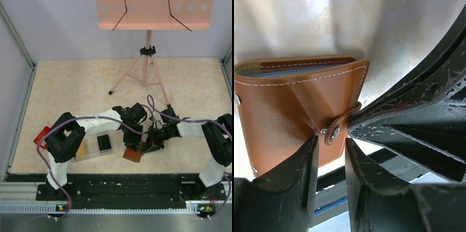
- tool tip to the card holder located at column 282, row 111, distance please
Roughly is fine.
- It measures 2 in.
